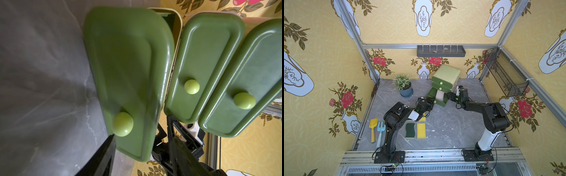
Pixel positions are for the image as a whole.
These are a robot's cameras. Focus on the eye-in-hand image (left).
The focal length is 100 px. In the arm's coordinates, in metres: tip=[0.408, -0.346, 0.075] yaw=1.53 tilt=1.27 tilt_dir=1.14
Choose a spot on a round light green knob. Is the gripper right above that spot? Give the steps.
Round light green knob: pixel (122, 124)
Going straight down, the gripper lands at: (122, 133)
Gap right in the picture ≈ 0.006 m
Gap up in the picture ≈ 0.007 m
Picture right, in the arm's axes = (cos(yaw), sin(yaw)) = (cos(1.53), sin(1.53)) = (0.041, 0.999)
Picture up, in the arm's axes = (-sin(yaw), cos(yaw)) = (-0.999, 0.041)
Move = gap right × picture right + gap up × picture up = 0.006 × (0.041, 0.999) + 0.007 × (-0.999, 0.041) = (-0.007, 0.006) m
New position = tip + move = (0.408, -0.346) + (-0.007, 0.006) = (0.401, -0.340) m
Distance to move = √((-0.007)² + 0.006²) = 0.009 m
Lined up (within 0.02 m)? 0.009 < 0.02, so yes
